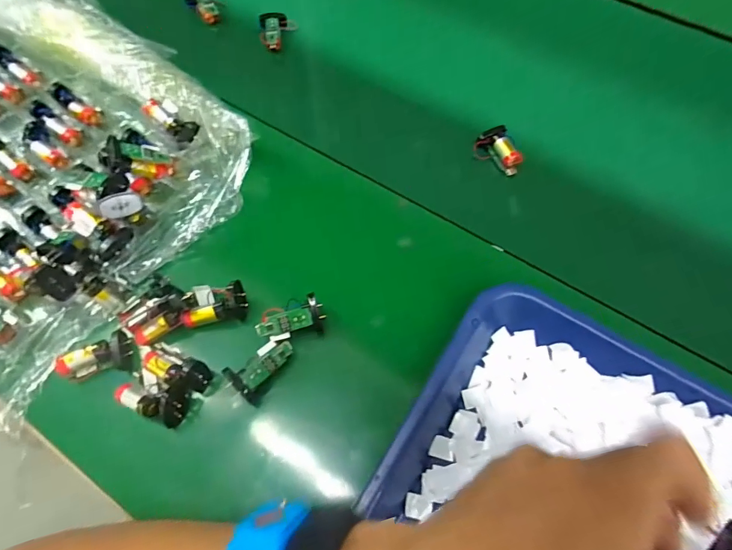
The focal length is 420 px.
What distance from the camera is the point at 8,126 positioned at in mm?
429

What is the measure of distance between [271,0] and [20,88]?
441 millimetres

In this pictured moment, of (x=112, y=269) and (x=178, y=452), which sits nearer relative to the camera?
(x=178, y=452)

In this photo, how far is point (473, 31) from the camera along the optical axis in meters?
0.61

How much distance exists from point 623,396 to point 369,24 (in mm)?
665

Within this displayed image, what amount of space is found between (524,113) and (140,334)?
516mm

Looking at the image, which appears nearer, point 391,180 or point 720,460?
point 720,460

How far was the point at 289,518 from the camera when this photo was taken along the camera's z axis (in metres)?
0.20

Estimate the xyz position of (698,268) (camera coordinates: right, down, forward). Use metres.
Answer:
(0.377, -0.007, 0.478)

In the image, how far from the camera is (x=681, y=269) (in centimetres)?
50.2

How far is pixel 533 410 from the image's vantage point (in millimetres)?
325

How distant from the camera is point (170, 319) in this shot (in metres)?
0.34

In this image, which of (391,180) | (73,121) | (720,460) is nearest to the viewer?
(720,460)

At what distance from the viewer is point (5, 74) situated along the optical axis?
1.501ft

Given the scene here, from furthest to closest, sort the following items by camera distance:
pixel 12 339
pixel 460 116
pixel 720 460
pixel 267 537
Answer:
pixel 460 116 → pixel 12 339 → pixel 720 460 → pixel 267 537

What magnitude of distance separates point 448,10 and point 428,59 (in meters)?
0.07

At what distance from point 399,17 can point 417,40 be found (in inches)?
2.05

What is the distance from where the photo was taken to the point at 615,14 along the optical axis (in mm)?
457

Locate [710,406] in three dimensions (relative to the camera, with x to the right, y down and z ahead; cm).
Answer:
(24.8, 9.5, 30.4)

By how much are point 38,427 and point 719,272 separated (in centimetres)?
64.9

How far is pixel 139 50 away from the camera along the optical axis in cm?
43.7

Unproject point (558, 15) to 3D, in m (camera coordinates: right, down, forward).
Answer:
(0.235, -0.316, 0.515)

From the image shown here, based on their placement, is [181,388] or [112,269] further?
[112,269]
